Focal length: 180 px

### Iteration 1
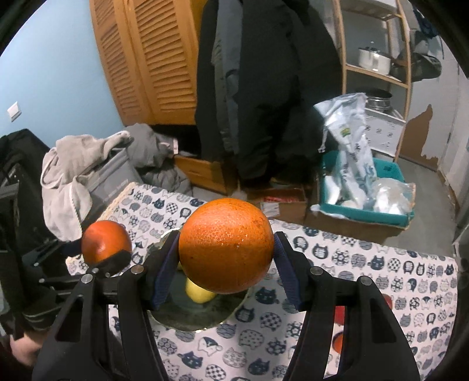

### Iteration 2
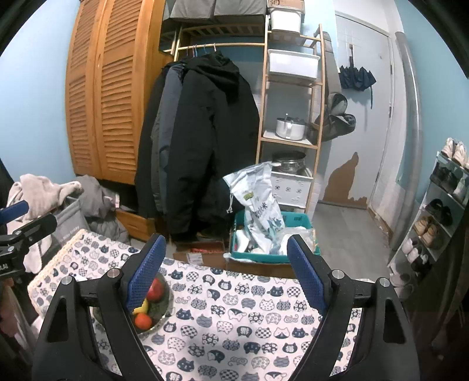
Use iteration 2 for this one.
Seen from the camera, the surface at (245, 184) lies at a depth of 656 mm.
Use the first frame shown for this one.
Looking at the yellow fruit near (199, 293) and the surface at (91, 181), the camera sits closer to the yellow fruit near (199, 293).
